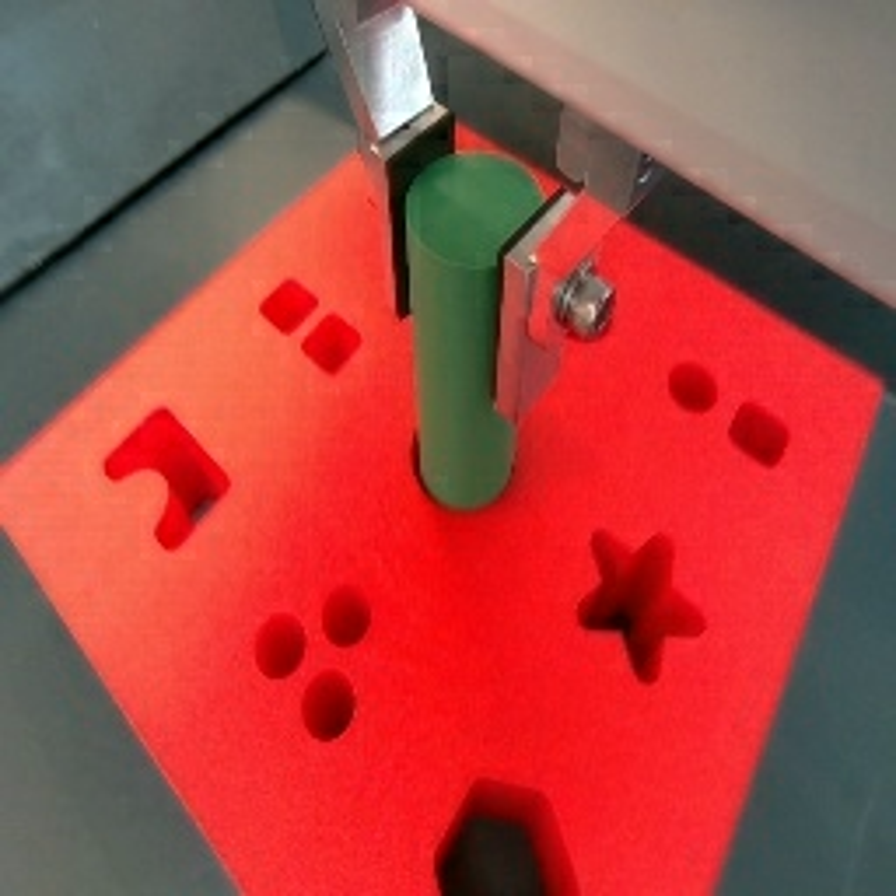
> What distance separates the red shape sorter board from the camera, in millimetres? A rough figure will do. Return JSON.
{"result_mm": 155}
